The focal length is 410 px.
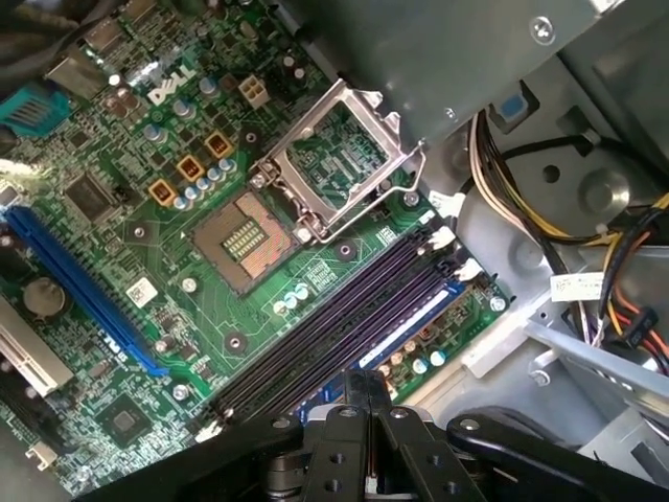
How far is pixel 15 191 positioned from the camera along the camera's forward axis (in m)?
0.206

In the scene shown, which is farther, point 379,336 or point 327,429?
point 379,336

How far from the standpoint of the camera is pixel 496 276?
0.228 metres

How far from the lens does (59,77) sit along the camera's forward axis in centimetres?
17.8

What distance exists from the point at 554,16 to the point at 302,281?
0.159 meters

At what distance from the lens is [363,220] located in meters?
0.214

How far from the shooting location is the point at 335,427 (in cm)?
10.5

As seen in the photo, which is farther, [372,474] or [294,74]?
[294,74]

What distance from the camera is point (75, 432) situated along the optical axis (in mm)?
214

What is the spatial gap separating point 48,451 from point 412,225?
0.223 meters

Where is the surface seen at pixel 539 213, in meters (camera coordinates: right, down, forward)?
(0.113, -0.023, 0.226)

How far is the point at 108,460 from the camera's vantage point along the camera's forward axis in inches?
8.51

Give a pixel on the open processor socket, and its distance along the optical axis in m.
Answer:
[241, 237], 0.212 m

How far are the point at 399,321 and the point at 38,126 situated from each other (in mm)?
202

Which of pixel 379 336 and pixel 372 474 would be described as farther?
pixel 379 336

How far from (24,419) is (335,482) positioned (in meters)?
0.201

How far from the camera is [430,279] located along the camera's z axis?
211 millimetres

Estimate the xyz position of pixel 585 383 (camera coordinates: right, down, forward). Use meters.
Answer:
(0.133, 0.068, 0.217)
